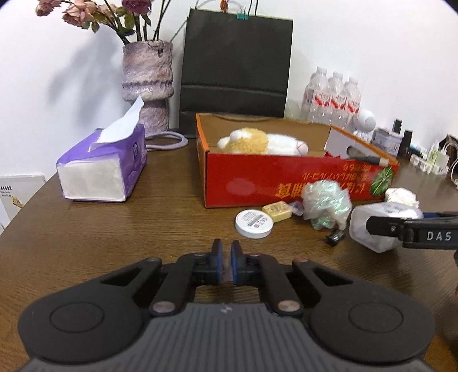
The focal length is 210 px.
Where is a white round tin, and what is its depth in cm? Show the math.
Pixel: (254, 222)
Opposite edges: (235, 220), (272, 227)
Size in the image = √((272 − 235)² + (227 − 220)²) = 38 px
Real size ≈ 4.0 cm
Depth = focal length × real size ÷ size in the image = 210 × 4.0 ÷ 38 = 22.1 cm
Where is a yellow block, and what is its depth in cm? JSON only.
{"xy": [277, 212], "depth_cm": 24.0}
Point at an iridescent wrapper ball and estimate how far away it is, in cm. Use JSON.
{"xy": [326, 205], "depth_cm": 20.6}
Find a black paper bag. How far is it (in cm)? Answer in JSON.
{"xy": [235, 71], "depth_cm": 43.6}
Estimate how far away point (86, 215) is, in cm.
22.0
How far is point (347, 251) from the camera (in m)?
0.20
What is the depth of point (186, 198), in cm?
27.1
